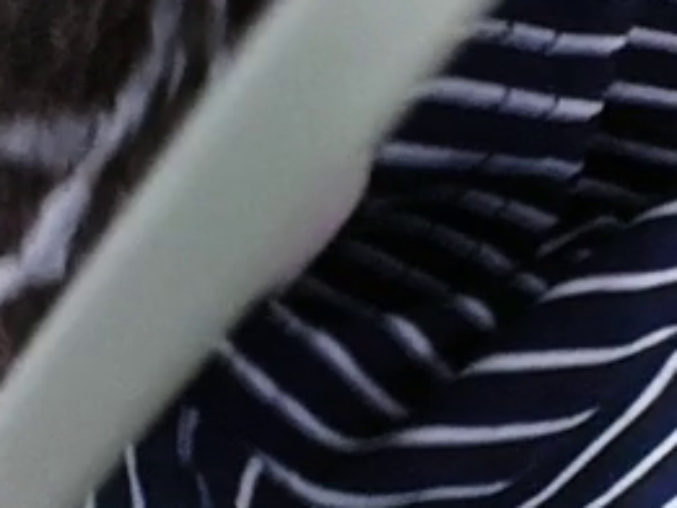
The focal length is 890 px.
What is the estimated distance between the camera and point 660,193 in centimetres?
9.3

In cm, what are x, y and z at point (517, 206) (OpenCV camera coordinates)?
(2.0, -0.5, 9.8)

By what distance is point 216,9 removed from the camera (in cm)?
11.1

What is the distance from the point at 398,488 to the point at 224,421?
0.069 ft

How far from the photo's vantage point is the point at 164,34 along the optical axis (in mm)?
112

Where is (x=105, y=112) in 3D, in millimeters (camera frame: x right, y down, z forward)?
(-32, -19, 116)

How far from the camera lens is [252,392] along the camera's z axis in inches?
3.82

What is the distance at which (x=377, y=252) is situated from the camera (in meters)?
0.099

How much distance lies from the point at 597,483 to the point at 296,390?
0.118ft

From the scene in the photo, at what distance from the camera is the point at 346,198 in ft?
0.327

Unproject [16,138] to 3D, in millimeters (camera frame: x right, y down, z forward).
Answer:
(-44, -15, 117)

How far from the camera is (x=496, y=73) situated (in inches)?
3.67

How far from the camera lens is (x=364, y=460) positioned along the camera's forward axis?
0.304 feet

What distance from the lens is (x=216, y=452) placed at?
0.324 ft

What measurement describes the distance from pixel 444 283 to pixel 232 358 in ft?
0.082

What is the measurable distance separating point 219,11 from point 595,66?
0.161 feet

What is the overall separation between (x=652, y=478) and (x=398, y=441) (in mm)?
30
